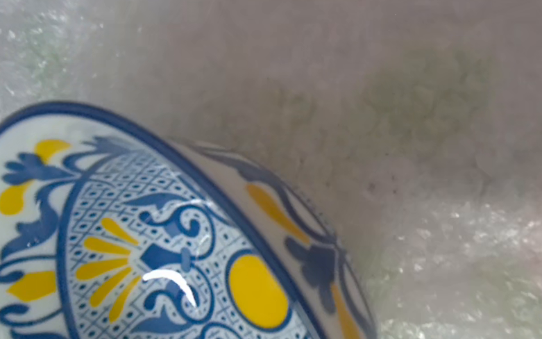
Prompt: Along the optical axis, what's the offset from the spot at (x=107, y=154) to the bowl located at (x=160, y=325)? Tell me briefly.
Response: by 2.2 centimetres

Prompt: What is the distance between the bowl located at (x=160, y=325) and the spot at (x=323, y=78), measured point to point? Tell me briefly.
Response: Around 8.5 centimetres, point to point.

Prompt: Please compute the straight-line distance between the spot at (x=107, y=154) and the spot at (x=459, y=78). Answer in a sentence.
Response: It's about 9.7 centimetres.

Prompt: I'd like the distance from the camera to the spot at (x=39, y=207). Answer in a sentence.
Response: It's roughly 14.3 centimetres from the lens.

